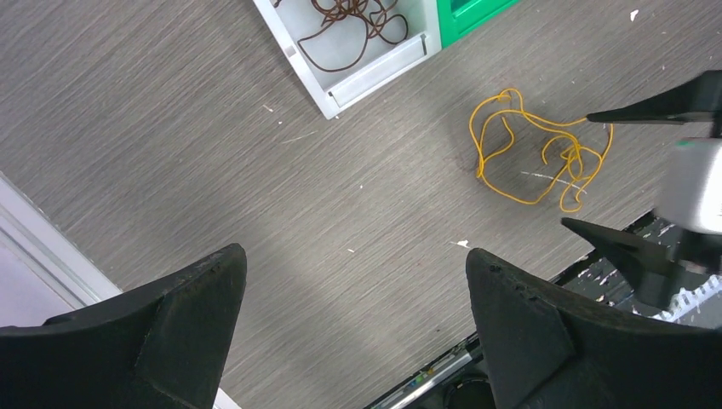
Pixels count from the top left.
- Now determine: the point at 128,65 or the point at 690,221, which is farther from the camera? Reply in plain English.
- Between the point at 128,65 and the point at 690,221, the object deeper in the scene is the point at 128,65.
- How much distance separates the camera from the point at 584,159? (in millimeters) Reply in plain English.
- The camera is separated from the point at 584,159 by 387 mm.
- Depth check: which is nearer the camera, the point at 645,302 or the point at 131,303? Reply in plain English.
- From the camera's viewpoint, the closer of the point at 645,302 and the point at 131,303 is the point at 131,303.
